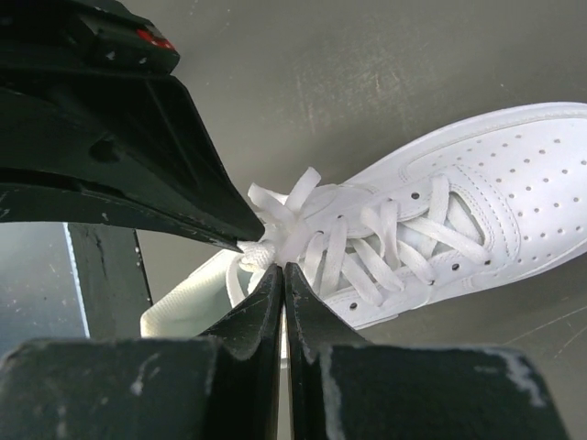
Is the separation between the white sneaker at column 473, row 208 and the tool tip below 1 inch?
No.
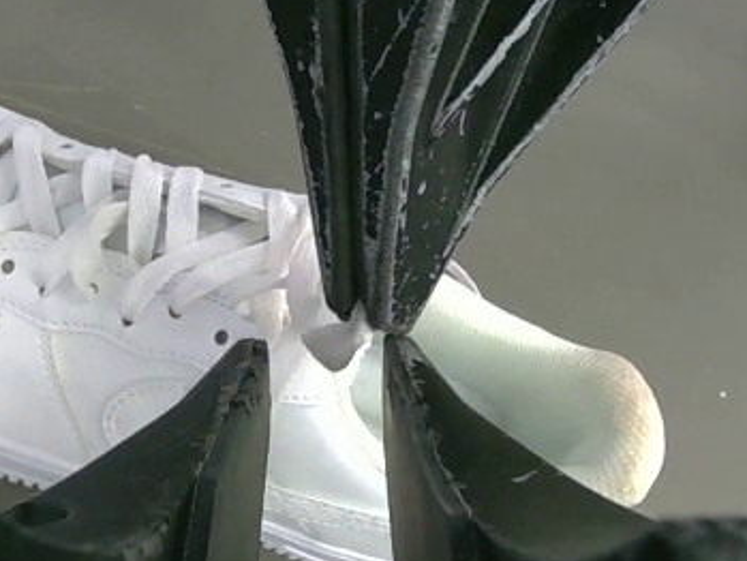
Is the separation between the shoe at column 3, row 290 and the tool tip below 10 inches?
Yes.
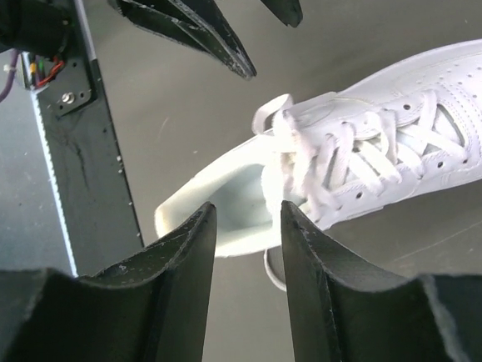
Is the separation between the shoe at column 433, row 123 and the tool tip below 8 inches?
Yes.
